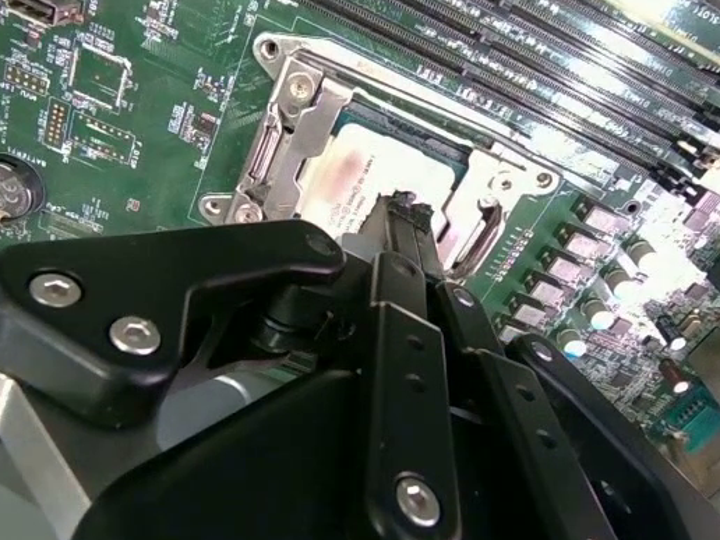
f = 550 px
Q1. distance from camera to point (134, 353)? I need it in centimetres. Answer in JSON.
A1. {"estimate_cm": 6.9}

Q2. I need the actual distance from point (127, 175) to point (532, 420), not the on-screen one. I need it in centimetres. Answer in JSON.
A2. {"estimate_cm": 15.2}

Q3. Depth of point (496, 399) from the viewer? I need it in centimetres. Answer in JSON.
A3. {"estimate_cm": 9.0}

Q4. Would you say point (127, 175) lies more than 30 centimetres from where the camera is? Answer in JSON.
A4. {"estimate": false}

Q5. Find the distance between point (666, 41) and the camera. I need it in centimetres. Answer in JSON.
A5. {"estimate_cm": 15.3}

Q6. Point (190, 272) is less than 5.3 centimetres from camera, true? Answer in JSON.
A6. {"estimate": false}

